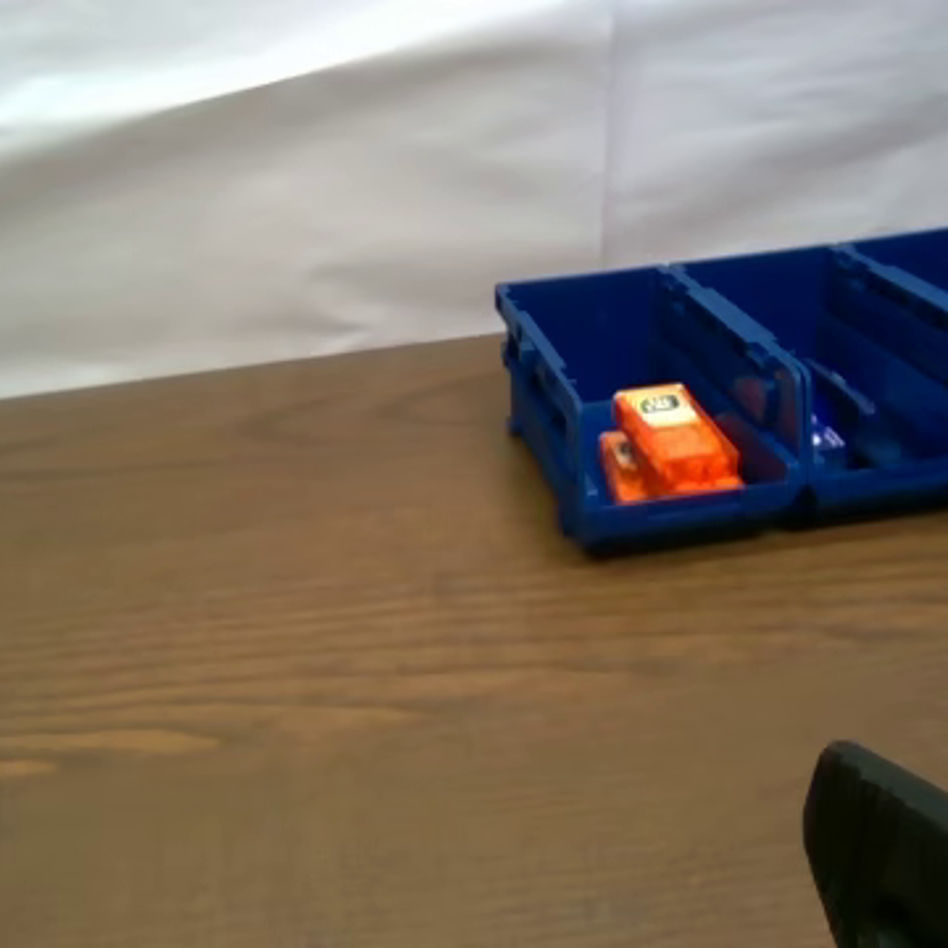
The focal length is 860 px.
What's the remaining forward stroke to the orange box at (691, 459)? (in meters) about 0.282m
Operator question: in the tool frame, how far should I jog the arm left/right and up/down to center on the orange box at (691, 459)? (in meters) 0.122m right, then 0.089m down
